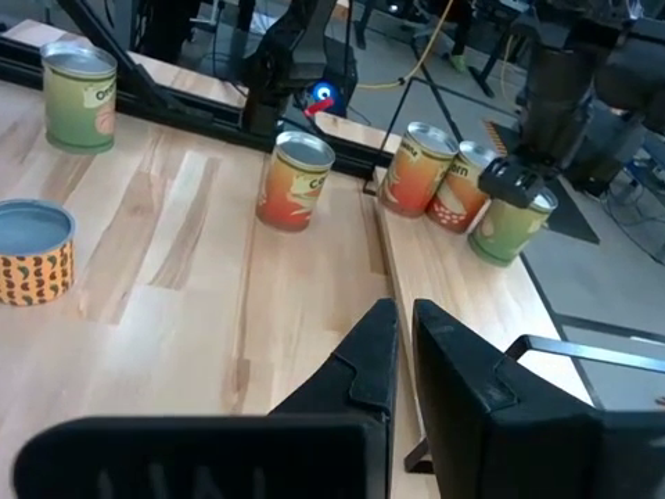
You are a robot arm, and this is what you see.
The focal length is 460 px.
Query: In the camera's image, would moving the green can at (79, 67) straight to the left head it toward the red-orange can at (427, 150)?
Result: no
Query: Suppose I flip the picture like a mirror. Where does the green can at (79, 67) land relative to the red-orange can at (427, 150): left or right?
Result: right
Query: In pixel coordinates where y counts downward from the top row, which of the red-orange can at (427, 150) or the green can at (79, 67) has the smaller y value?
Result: the green can
